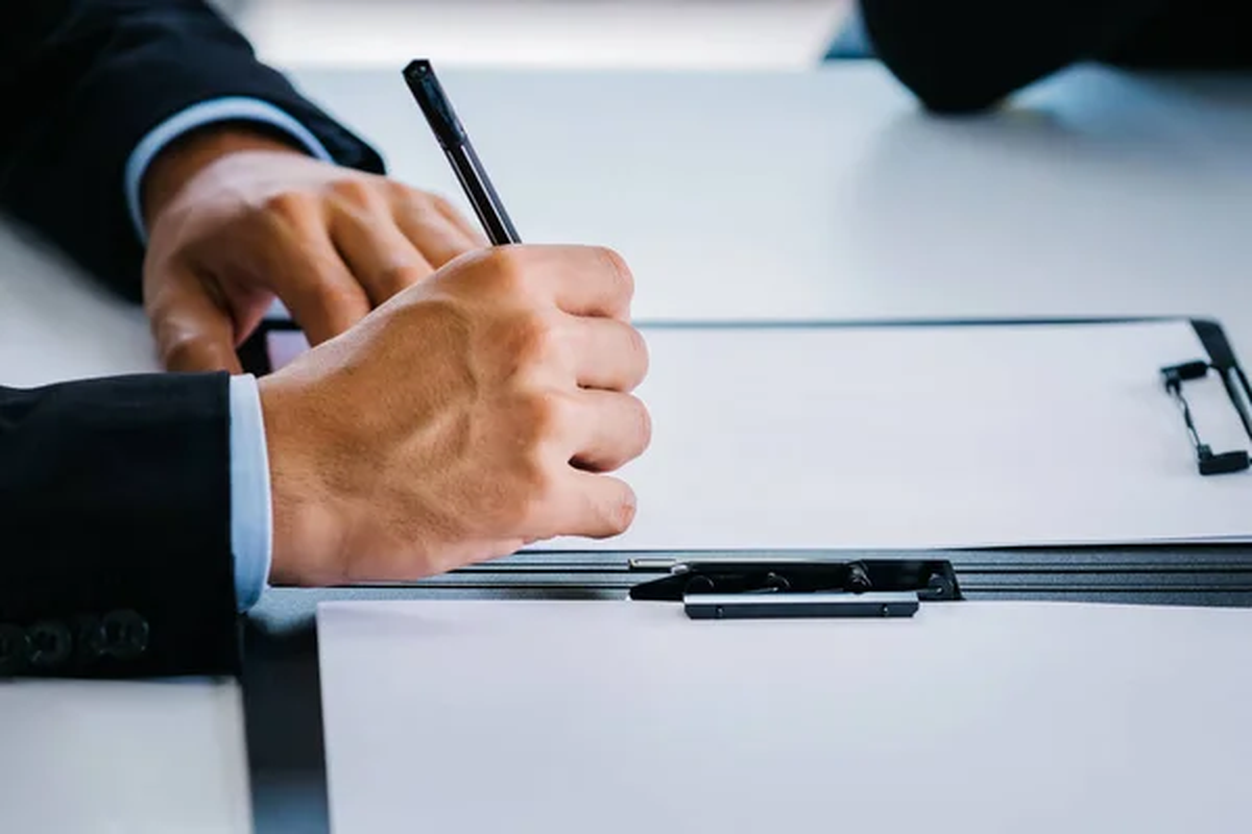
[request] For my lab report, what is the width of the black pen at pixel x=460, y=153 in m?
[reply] 0.008 meters
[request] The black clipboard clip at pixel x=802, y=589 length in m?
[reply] 0.100 meters
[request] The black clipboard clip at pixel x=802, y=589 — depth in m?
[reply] 0.868 meters
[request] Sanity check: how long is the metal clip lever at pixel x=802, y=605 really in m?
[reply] 0.071 meters
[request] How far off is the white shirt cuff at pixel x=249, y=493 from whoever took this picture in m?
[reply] 0.833 meters
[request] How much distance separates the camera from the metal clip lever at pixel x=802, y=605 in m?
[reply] 0.856 meters
